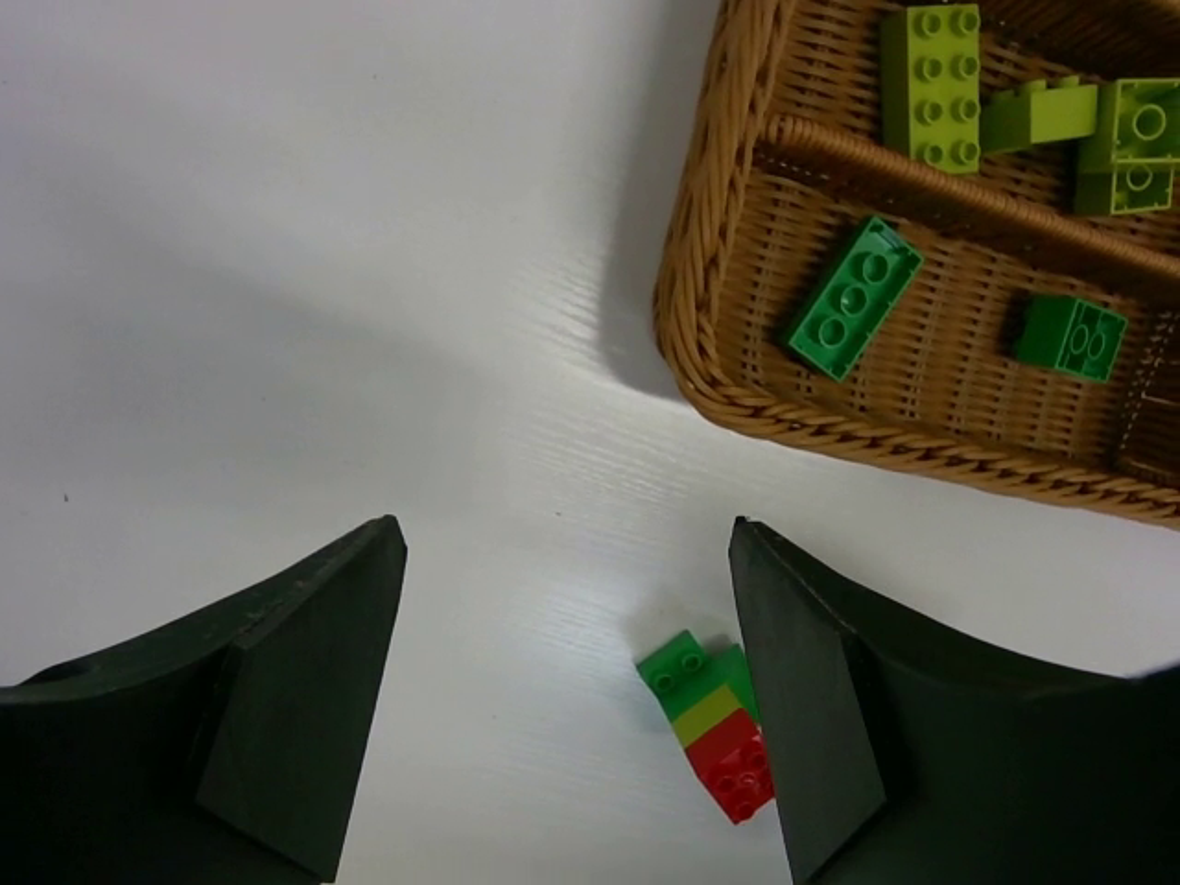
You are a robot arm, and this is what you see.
- How broad is the yellow-green lego at x=1035, y=115? Answer in centimeters. Digits only.
= 2.5
- What's the depth of the yellow-green brick at x=710, y=710 in this frame? Answer in centimeters. Digits only.
= 31.8
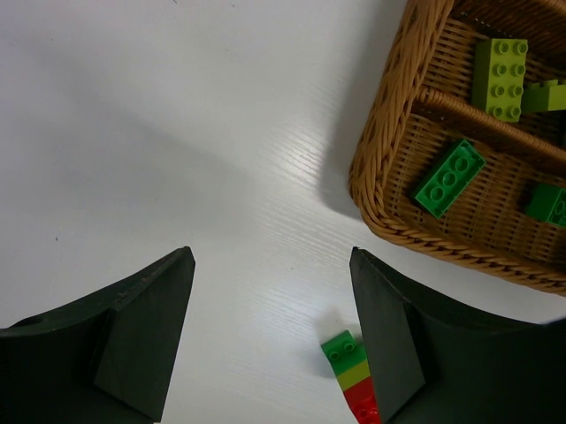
- What's the depth of the yellow-green brick at x=358, y=373 in this frame? Answer in centimeters. Digits only.
= 30.6
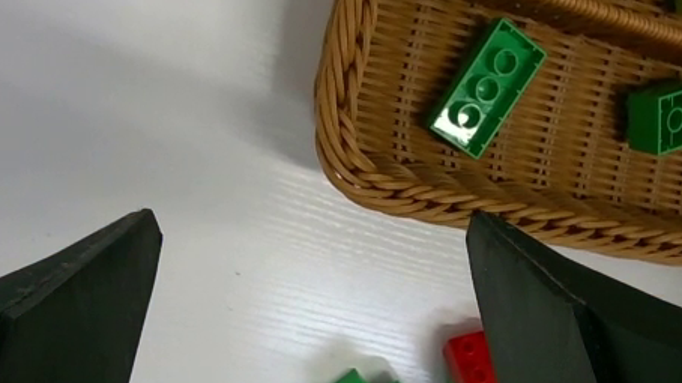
- What's the depth of the green brick at x=497, y=74 in this frame? Answer in centimeters. Digits only.
= 28.9
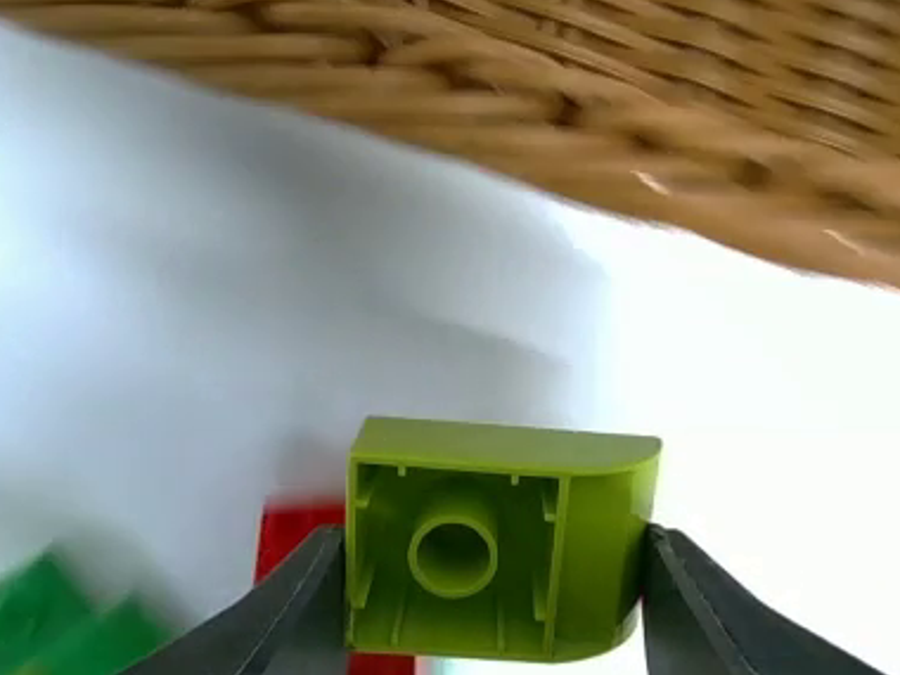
- What's the depth of the wicker tray in this frame? Answer in centimeters. Digits only.
= 16.8
